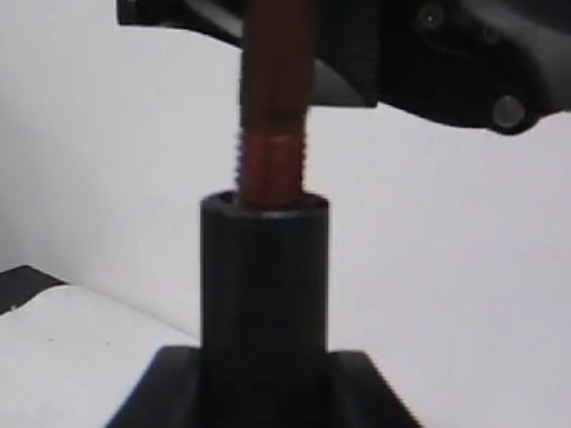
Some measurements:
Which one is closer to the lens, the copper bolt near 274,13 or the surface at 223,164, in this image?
copper bolt near 274,13

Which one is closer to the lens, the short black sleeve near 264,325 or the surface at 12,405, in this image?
short black sleeve near 264,325

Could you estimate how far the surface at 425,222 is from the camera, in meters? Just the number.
0.673

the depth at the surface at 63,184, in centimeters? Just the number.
79.4

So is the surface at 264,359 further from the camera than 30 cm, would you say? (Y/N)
N

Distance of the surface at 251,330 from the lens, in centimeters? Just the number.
10.6

